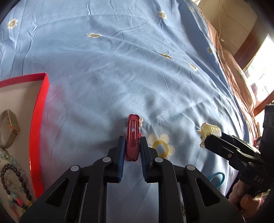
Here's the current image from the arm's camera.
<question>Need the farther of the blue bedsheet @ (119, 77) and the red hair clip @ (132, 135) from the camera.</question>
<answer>blue bedsheet</answer>
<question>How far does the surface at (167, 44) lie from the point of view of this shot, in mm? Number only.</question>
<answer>327</answer>
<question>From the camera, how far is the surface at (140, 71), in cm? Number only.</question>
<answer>18.4</answer>
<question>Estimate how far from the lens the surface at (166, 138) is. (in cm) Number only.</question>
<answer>14.2</answer>
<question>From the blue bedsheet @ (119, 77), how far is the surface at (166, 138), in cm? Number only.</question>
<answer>12.0</answer>
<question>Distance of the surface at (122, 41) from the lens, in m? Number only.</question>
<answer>0.221</answer>
